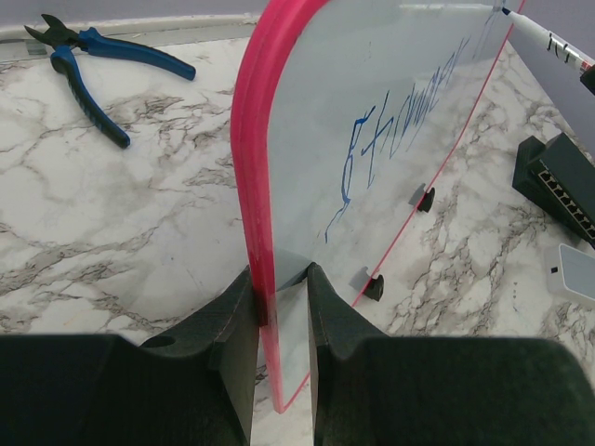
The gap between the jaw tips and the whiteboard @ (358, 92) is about 77 millimetres.
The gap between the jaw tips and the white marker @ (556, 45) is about 256 millimetres.
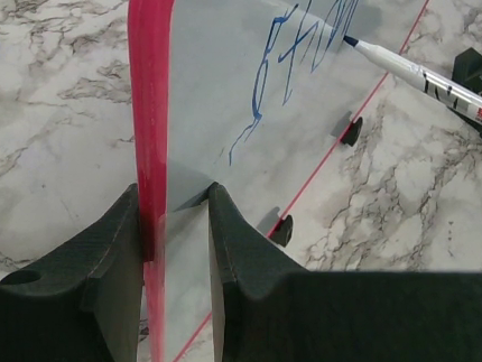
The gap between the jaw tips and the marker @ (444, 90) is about 131 millimetres.
